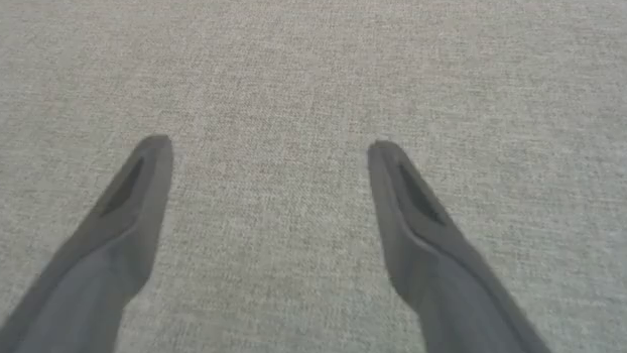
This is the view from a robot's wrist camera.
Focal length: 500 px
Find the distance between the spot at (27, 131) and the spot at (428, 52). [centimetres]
15.8 centimeters
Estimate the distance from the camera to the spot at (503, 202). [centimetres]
15.0 centimeters
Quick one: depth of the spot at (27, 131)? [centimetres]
17.6 centimeters
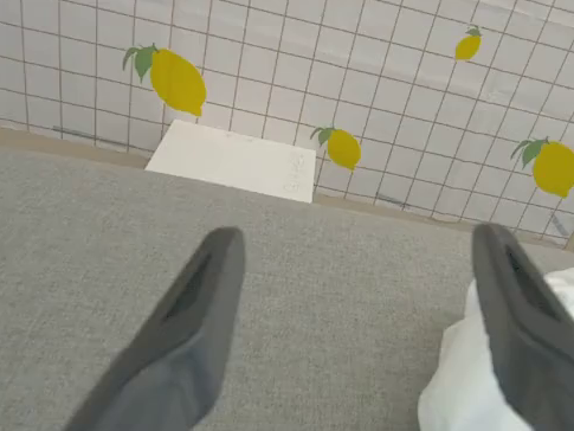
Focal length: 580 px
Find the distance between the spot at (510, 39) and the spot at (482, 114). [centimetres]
11.5 centimeters
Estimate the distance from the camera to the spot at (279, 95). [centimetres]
85.7 centimeters
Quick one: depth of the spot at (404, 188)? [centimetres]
93.0 centimeters
